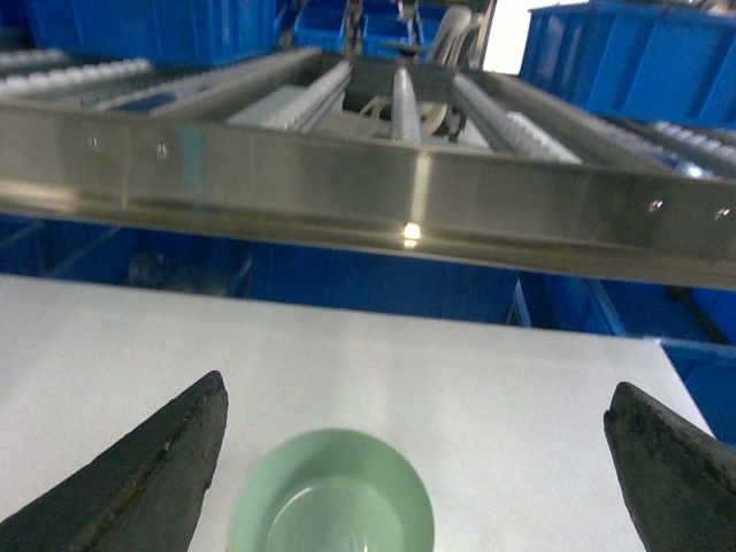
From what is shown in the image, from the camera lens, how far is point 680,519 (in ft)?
0.26

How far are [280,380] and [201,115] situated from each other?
12.19 inches

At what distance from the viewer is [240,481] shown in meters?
0.33

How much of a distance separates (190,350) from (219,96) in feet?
1.08

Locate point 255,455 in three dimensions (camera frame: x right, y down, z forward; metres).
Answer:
(-0.090, 0.127, 0.342)

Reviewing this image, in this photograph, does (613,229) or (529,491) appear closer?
(529,491)

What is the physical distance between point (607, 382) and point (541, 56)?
769mm

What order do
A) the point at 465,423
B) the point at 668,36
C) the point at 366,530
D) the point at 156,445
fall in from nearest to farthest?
1. the point at 156,445
2. the point at 366,530
3. the point at 465,423
4. the point at 668,36

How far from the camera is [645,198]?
399mm

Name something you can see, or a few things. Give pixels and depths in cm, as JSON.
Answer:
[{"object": "green bowl", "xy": [331, 498], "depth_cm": 32.4}]

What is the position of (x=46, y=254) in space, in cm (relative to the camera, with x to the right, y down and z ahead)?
(-73.6, -6.8, 101.8)

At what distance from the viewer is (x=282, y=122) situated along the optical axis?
521 millimetres

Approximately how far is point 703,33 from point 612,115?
0.558ft

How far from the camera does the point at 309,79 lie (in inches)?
39.87

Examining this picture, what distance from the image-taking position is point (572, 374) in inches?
17.49

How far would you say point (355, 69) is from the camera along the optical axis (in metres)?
1.12

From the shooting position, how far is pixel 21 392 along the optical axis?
1.217ft
